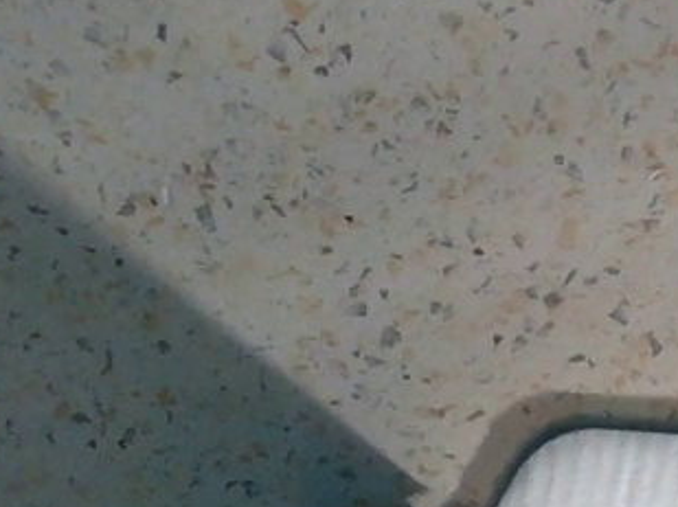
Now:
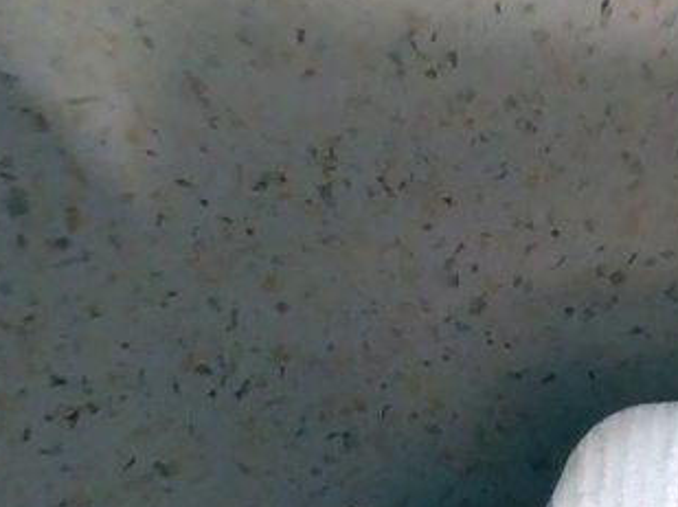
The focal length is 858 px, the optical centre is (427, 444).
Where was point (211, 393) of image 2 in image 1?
[91, 443]
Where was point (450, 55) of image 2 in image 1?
[343, 48]
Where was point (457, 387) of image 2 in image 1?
[371, 427]
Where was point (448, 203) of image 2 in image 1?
[350, 221]
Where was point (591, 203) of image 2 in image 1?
[519, 215]
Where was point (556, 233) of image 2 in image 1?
[479, 251]
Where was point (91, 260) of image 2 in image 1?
out of view
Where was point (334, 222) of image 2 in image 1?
[217, 248]
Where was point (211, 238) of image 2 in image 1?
[75, 271]
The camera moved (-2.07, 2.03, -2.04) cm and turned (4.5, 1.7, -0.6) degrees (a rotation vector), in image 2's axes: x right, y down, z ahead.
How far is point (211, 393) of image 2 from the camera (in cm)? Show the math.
In image 1: (91, 443)
Lens distortion: small
Corrected for the turn = (91, 443) rotated by (-4.5, -1.7, 0.6) degrees = (60, 507)
Disparity in x = 60 - 211 = -151 px
Pixels from centre = 60 - 427 = -367 px
Depth = (focal length × move right - pixels from centre × move ahead) / disparity = (858 × (-2.07) - (-367) × (-2.04)) / (-151) = (-1776.06 - 748.68) / (-151) = -2524.74 / (-151) = 16.7 cm
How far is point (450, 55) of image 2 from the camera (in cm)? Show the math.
In image 1: (343, 48)
Lens distortion: small
Corrected for the turn = (343, 48) rotated by (-4.5, -1.7, 0.6) degrees = (324, 125)
Disparity in x = 324 - 450 = -126 px
Pixels from centre = 324 - 427 = -103 px
Depth = (focal length × move right - pixels from centre × move ahead) / disparity = (858 × (-2.07) - (-103) × (-2.04)) / (-126) = (-1776.06 - 210.12) / (-126) = -1986.18 / (-126) = 15.8 cm
